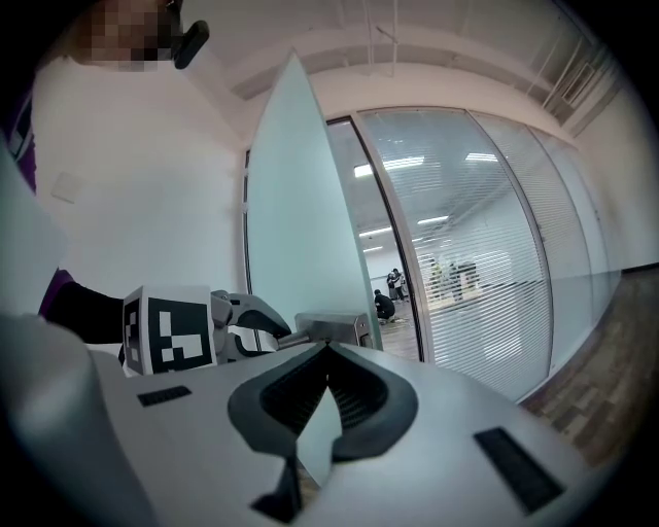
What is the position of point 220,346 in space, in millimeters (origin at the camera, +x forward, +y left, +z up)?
(124, 107, -80)

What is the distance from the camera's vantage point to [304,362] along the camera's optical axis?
80 millimetres

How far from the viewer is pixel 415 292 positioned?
66.0 centimetres

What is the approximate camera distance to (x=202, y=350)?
0.091 m

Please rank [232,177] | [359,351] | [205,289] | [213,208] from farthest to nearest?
[232,177], [213,208], [205,289], [359,351]

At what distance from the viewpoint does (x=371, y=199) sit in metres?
0.800

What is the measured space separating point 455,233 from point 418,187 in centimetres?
32.1

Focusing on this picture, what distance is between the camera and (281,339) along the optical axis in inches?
8.02

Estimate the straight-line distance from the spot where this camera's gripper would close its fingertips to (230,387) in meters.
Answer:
0.067

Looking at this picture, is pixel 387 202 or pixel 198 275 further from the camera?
pixel 387 202

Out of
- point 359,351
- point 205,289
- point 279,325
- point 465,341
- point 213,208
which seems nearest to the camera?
point 359,351

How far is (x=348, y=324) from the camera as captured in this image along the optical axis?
0.522 ft

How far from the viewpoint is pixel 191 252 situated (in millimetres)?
572

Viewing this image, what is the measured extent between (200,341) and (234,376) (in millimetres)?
62

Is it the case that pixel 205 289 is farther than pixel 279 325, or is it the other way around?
pixel 279 325

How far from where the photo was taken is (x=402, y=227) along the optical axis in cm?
71.3

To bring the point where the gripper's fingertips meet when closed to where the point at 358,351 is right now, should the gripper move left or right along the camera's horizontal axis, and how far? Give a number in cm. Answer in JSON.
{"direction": "right", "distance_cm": 2.5}

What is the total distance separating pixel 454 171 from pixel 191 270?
1.537 meters

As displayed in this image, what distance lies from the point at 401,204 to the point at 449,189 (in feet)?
1.112

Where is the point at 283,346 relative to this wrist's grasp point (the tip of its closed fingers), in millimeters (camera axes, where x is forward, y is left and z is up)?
(92, 58, -60)

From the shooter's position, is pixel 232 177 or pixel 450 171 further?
pixel 232 177

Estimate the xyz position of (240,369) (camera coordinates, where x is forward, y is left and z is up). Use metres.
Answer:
(0.068, 0.048, -0.056)

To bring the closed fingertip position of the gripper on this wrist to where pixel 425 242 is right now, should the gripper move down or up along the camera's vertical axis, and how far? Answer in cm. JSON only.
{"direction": "up", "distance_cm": 16.8}

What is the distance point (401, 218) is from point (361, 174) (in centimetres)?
37.0

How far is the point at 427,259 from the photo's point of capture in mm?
689

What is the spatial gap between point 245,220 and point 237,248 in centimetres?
19.6

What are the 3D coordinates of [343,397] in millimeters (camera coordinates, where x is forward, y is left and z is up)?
(83, -9, -87)
